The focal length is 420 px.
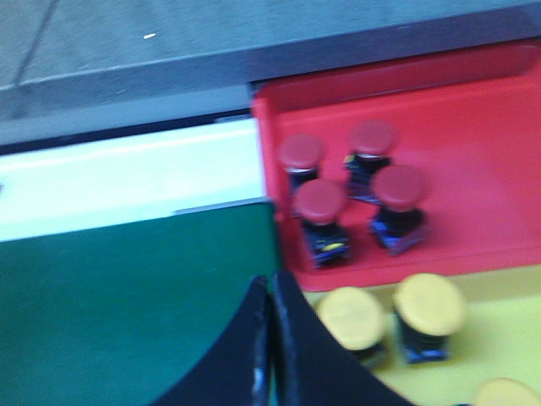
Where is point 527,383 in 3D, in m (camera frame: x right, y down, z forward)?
(0.175, 0.129, 0.283)

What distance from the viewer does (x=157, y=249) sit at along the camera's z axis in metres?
0.306

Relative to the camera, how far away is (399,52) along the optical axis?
41.9 cm

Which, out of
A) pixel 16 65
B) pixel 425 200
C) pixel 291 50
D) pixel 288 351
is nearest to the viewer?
pixel 288 351

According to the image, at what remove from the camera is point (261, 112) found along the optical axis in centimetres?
44.1

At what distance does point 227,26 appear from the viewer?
431mm

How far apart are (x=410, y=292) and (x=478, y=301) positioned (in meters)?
0.098

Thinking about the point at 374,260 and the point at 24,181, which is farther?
the point at 24,181

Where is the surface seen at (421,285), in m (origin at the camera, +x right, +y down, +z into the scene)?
(0.094, 0.057, 0.257)

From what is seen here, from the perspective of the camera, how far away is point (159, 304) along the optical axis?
0.918ft

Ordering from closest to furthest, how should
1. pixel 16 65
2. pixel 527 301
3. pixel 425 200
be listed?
pixel 527 301 → pixel 425 200 → pixel 16 65

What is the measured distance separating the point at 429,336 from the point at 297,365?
0.222 m

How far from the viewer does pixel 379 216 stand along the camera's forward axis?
0.330 meters

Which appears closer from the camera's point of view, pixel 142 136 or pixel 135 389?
pixel 135 389

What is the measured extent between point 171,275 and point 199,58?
0.221 m

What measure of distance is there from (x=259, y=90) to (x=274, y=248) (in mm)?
220

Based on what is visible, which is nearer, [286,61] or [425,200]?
[425,200]

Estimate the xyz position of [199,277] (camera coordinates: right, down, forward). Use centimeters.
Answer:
(-4.8, 5.8, 28.8)

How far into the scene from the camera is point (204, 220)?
12.41 inches

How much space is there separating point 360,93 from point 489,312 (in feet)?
0.847

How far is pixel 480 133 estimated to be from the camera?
16.52 inches

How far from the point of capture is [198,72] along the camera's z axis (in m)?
0.419

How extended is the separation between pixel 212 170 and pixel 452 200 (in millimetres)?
236
